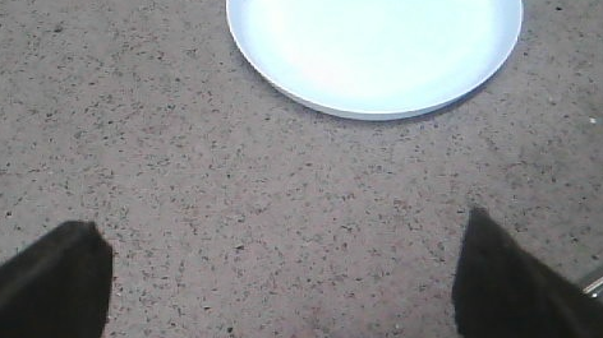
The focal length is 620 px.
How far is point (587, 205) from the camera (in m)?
0.33
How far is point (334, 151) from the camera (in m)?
0.35
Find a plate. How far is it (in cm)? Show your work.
Pixel: (374, 10)
Edge pixels: (226, 11), (521, 11)
Apparent span = 521 - 226 = 295 px
True span ≈ 18.0 cm
Depth = focal length · true span / apparent span = 620 · 18.0 / 295 = 37.8 cm
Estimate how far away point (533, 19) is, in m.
0.40
